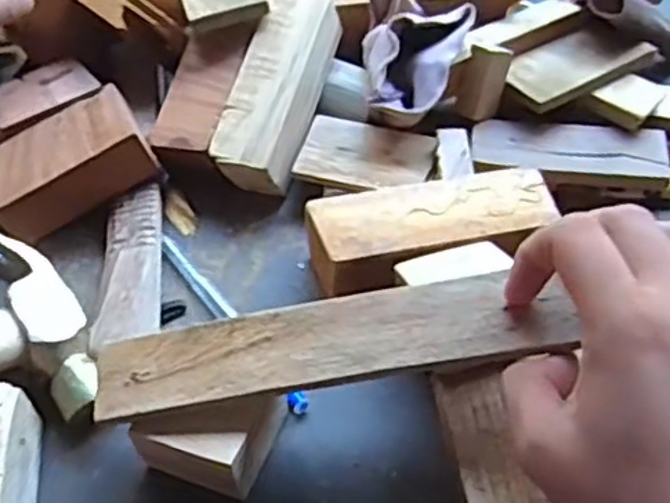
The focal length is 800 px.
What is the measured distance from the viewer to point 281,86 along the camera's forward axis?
45.2cm

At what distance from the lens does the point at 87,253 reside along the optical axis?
1.468 ft

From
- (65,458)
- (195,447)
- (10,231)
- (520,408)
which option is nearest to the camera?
(520,408)

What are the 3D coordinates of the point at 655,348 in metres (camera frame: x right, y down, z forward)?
(0.105, 0.032, 0.261)

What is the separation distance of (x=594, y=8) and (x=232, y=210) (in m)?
0.24

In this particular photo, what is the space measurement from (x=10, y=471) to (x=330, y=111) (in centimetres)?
27.3

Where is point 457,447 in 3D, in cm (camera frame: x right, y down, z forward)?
(5.3, 8.4, 34.2)

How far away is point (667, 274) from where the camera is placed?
11.28 inches

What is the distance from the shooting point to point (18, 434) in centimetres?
34.5

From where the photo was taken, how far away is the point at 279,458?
366 mm

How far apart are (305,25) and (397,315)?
8.33 inches

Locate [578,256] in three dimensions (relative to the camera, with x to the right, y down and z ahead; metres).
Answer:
(0.086, 0.002, 0.282)

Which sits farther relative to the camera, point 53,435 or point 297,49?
point 297,49

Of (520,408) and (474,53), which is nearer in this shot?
(520,408)

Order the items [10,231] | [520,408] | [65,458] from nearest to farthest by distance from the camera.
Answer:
[520,408]
[65,458]
[10,231]

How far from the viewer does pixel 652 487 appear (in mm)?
255

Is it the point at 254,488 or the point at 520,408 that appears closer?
the point at 520,408

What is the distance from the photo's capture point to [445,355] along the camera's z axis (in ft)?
1.06

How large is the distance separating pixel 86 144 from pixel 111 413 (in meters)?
0.17

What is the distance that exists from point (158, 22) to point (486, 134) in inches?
8.04

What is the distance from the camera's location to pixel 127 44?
523 mm

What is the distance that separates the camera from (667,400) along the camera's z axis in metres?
0.26

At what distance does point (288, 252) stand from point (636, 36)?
0.24 m
